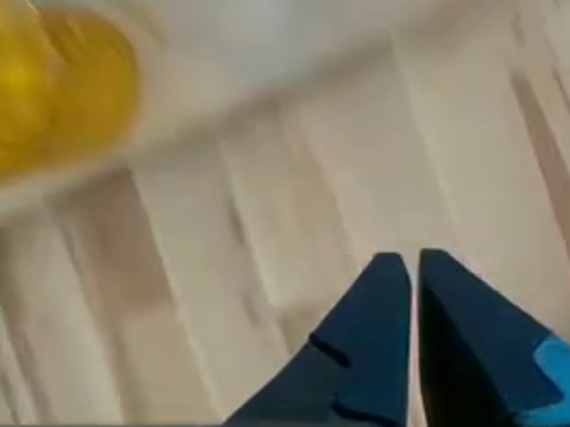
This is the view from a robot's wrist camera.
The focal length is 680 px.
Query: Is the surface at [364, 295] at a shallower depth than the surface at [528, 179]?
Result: yes
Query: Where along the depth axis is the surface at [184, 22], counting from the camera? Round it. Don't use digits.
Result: twenty-seven centimetres
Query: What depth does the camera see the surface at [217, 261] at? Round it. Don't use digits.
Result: thirty-three centimetres
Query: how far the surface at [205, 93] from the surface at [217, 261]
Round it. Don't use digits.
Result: nine centimetres
